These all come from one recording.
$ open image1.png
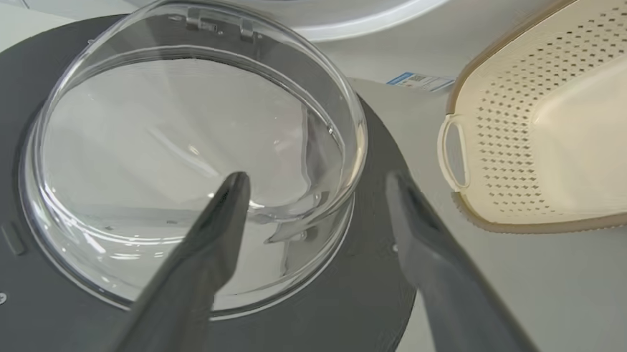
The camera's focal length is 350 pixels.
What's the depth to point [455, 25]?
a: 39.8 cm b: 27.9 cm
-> a
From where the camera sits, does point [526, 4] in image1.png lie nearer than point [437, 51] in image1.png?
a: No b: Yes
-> b
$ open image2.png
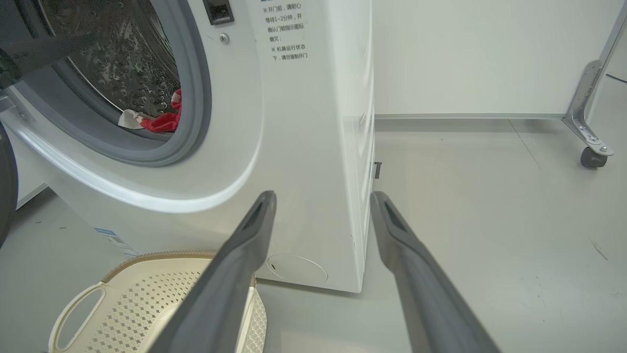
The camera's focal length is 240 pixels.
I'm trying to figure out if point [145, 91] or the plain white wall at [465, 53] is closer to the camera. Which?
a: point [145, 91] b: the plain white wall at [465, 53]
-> a
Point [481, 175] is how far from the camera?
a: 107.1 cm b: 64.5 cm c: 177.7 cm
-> b
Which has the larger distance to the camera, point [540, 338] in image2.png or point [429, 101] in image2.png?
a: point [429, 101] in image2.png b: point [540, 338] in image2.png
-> a
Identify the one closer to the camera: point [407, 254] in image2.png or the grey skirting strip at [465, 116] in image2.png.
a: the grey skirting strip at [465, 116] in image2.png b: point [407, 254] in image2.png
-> b
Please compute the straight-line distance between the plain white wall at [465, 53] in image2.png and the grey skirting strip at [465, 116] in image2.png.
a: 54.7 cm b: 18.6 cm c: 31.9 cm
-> b
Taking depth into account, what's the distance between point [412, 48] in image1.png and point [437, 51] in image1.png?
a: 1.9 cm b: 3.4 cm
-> b
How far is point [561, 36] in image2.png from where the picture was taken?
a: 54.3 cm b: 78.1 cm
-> a
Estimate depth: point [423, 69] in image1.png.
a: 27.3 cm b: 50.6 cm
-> b
